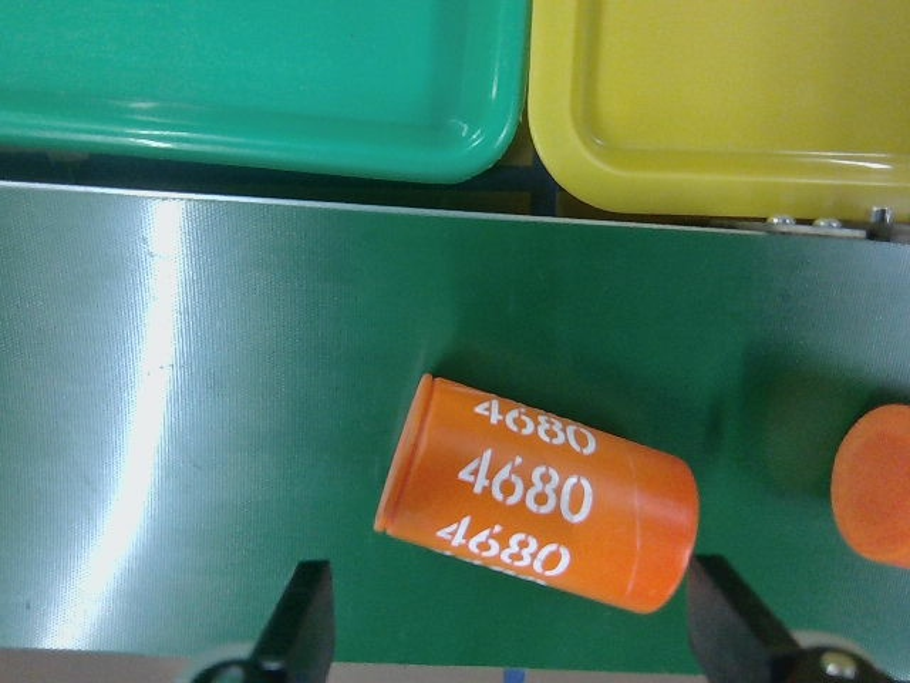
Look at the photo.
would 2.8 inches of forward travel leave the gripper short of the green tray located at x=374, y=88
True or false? True
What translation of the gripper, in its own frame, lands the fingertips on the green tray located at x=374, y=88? 4.3 centimeters left, 14.1 centimeters up, 10.2 centimeters forward
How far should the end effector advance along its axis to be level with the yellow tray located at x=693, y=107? 10.6 centimeters
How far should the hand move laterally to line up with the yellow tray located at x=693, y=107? 7.7 centimeters right
